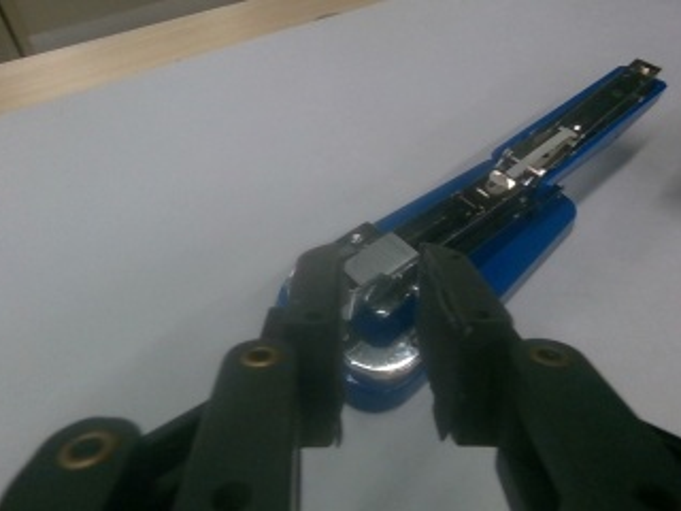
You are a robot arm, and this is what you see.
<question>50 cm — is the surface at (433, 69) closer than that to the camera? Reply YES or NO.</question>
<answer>YES.</answer>
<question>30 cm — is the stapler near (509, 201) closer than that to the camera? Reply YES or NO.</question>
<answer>YES.</answer>
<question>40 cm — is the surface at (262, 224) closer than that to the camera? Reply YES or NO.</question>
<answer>YES.</answer>
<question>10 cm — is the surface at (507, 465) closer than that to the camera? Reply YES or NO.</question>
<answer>YES.</answer>
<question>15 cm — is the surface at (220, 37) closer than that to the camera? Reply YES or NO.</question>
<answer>NO.</answer>
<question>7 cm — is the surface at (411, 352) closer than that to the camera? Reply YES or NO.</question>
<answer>NO.</answer>
